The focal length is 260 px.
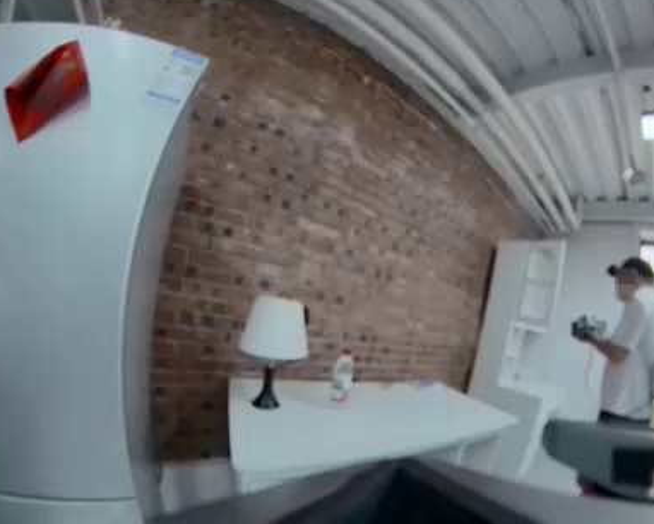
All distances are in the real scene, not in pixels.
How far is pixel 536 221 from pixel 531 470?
104.09 inches

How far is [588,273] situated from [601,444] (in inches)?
129.11

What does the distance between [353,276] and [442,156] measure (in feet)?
3.48

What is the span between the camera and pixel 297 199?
1187 millimetres

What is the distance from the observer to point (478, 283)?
5.856 ft

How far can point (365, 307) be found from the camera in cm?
132.0

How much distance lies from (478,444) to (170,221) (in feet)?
5.42

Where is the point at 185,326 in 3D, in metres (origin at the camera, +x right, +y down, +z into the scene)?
(-0.550, 0.220, 0.961)

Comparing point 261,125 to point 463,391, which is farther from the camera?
point 463,391

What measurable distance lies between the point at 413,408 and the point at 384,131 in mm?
1444

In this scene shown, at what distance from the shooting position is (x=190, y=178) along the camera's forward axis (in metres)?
1.00

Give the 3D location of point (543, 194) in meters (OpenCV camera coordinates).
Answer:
(1.875, -0.735, 1.855)

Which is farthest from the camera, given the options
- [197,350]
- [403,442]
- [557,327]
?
[557,327]

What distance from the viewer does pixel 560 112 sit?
1.42 metres

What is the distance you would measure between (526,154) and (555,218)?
0.81m

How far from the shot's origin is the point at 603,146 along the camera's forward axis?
142.6cm

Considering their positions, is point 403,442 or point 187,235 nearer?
point 403,442

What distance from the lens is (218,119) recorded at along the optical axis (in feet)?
3.44

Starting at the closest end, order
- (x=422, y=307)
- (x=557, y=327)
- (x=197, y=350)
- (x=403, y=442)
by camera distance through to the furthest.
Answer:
(x=403, y=442), (x=197, y=350), (x=422, y=307), (x=557, y=327)

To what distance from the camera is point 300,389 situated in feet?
3.27

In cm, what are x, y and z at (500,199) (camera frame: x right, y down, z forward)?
(146.2, -62.5, 196.4)

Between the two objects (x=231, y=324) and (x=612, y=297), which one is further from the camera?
(x=612, y=297)

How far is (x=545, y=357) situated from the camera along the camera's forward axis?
2.04 m
